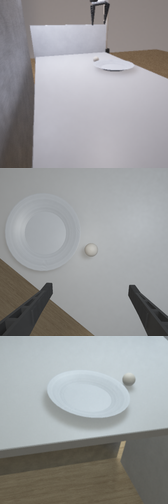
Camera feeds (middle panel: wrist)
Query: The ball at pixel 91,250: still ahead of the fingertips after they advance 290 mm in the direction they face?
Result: No.
